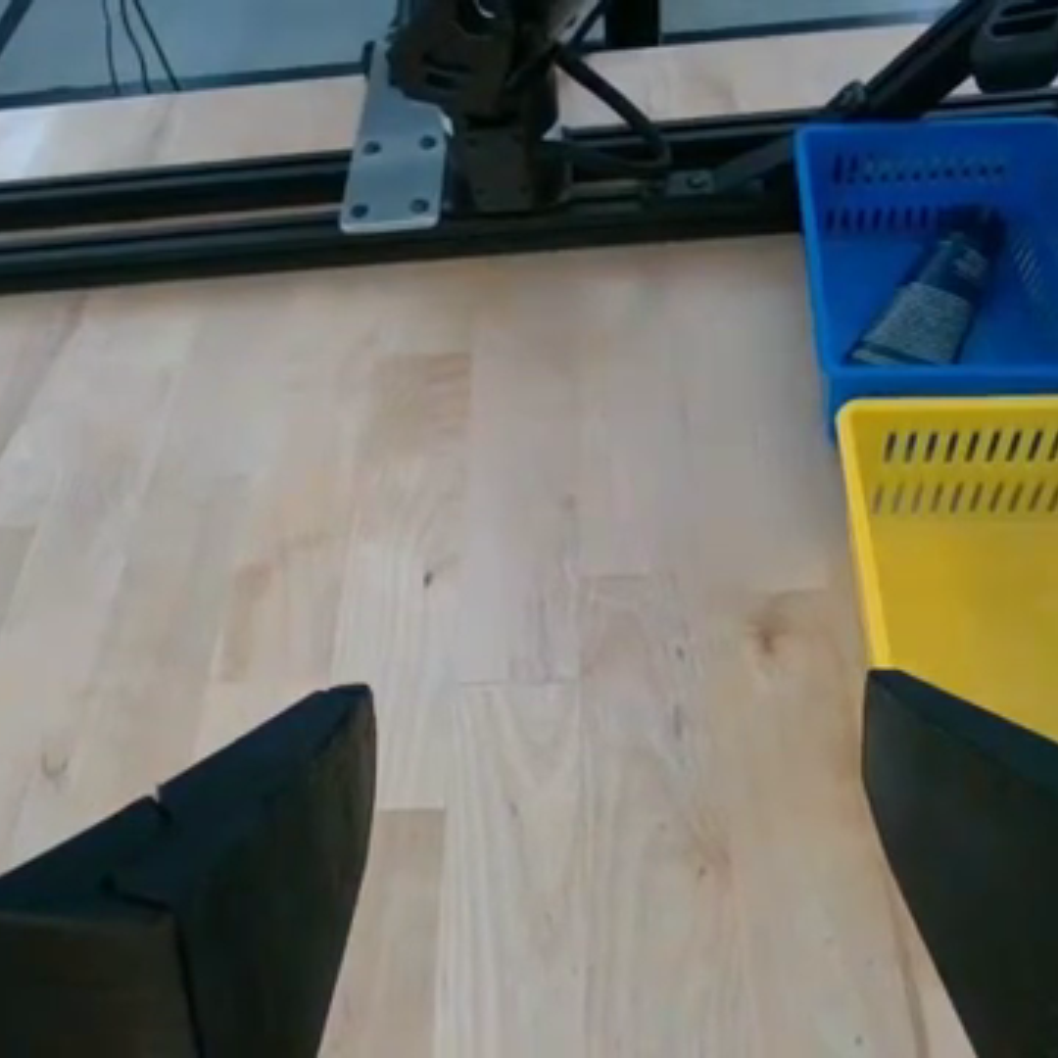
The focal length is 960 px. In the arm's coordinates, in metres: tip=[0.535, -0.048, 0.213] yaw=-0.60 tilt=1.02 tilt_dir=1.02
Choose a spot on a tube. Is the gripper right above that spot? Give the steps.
Tube: pixel (930, 295)
Going straight down, the gripper lands at: (629, 1054)
Gap right in the image ≈ 0.148 m
Gap up in the image ≈ 0.277 m
Image right, in the arm's axes = (cos(yaw), sin(yaw)) = (cos(-0.60), sin(-0.60)) = (0.825, -0.565)
Image up, in the arm's axes = (-sin(yaw), cos(yaw)) = (0.565, 0.825)
Move = gap right × image right + gap up × image up = 0.148 × (0.825, -0.565) + 0.277 × (0.565, 0.825) = (0.279, 0.145) m
Target = tip + move = (0.535, -0.048) + (0.279, 0.145) = (0.814, 0.097) m
Length of the move = √(0.279² + 0.145²) = 0.314 m
Lined up (within 0.02 m)? 0.314 ≥ 0.02, so no
